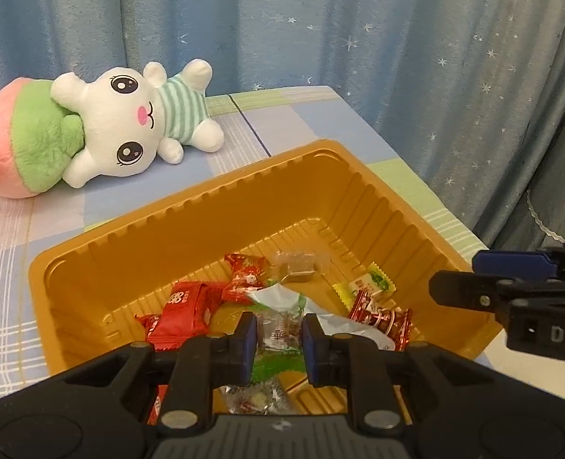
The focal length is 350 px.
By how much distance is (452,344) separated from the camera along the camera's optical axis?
21.4 centimetres

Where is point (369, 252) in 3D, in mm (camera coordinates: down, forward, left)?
(20, 290, -74)

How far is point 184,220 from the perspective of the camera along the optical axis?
0.251 m

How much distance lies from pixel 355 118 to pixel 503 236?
101.9 cm

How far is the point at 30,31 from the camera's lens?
404mm

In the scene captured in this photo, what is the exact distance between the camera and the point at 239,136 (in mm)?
435

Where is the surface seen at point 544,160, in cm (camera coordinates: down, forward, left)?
(-24.2, 93.0, -90.3)

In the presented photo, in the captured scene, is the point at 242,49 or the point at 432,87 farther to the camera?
the point at 432,87

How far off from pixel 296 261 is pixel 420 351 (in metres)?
0.195

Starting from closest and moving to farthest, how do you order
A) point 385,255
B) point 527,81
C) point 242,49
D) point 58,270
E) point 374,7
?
1. point 58,270
2. point 385,255
3. point 242,49
4. point 374,7
5. point 527,81

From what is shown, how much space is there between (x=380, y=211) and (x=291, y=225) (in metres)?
0.086

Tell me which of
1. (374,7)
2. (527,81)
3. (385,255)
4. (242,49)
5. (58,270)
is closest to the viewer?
(58,270)

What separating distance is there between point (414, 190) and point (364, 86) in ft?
1.488

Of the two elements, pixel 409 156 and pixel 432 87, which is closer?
pixel 432 87

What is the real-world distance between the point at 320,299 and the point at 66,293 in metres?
0.195

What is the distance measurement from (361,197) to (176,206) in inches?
5.85

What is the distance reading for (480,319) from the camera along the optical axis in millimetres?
209

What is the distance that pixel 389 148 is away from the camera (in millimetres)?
439

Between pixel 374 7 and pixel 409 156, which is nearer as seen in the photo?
pixel 374 7

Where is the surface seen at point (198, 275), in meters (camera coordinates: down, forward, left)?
(0.038, 0.278, 0.069)

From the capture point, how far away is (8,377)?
0.198 m

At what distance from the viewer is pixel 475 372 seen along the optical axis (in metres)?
0.074

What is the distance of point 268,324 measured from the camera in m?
0.149
